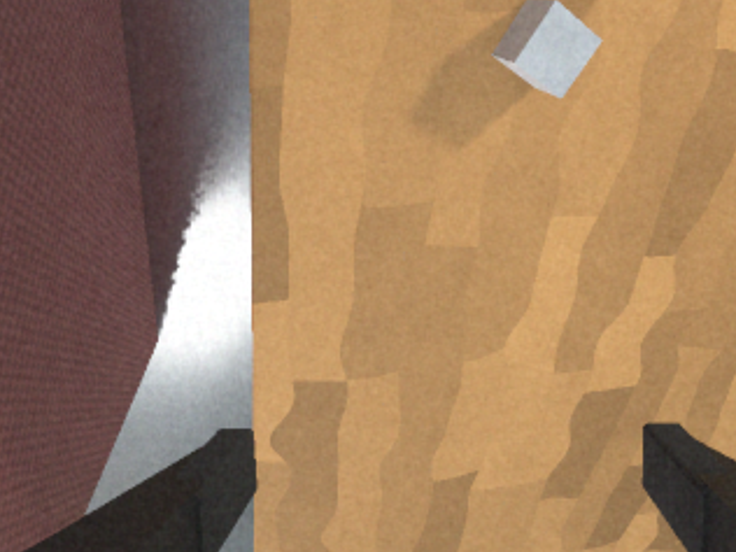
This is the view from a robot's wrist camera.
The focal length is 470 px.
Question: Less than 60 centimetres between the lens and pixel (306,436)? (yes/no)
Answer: Yes.

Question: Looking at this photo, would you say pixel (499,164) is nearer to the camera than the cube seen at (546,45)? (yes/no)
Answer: No.

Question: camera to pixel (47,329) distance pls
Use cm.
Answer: 78.9

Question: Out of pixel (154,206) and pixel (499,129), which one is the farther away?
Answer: pixel (154,206)

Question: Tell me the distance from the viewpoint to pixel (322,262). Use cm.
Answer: 37.7

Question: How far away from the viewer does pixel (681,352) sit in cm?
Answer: 48.6

